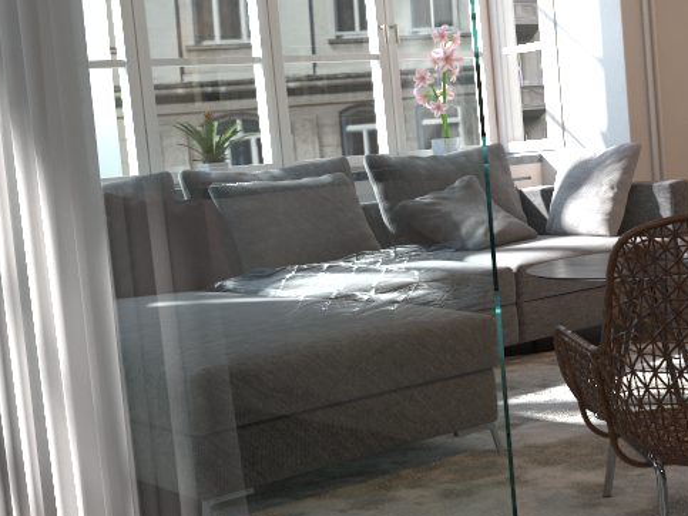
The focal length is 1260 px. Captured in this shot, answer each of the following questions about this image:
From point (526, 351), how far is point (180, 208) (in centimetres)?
302

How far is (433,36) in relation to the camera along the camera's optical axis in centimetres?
180

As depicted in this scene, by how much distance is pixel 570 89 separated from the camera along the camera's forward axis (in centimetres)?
635

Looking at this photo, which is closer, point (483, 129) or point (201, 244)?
point (483, 129)

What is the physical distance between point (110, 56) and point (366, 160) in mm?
902

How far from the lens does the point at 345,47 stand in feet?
6.49

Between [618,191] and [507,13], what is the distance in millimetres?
27738

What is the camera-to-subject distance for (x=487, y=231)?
1.75m

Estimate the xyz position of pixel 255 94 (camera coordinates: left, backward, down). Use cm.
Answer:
(15, -221, -28)

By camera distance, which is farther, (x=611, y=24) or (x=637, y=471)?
(x=611, y=24)

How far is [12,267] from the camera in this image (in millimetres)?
2949

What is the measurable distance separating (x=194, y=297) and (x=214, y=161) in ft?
0.95

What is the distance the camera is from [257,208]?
7.39 feet

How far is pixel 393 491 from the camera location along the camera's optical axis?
2015 millimetres

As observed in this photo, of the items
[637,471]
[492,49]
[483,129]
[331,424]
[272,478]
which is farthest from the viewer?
[492,49]

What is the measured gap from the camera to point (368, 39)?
1925 millimetres

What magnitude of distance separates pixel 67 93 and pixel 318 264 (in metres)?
0.76

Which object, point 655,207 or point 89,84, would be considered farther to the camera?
point 655,207

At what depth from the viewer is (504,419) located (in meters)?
1.77

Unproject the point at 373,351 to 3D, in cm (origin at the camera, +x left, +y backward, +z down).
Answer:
(-5, -201, 15)

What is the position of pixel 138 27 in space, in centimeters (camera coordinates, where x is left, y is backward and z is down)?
(40, -254, -46)

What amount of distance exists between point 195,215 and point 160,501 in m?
0.68

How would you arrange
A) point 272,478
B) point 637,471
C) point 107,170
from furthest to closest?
point 637,471, point 107,170, point 272,478
